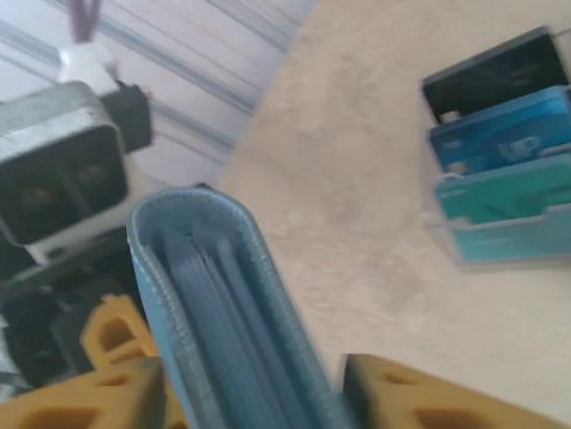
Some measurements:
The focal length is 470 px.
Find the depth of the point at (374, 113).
48.8 centimeters
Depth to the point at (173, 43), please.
69.2 centimeters
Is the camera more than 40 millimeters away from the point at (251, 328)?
Yep
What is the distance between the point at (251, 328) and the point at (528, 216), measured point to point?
24.9 centimeters
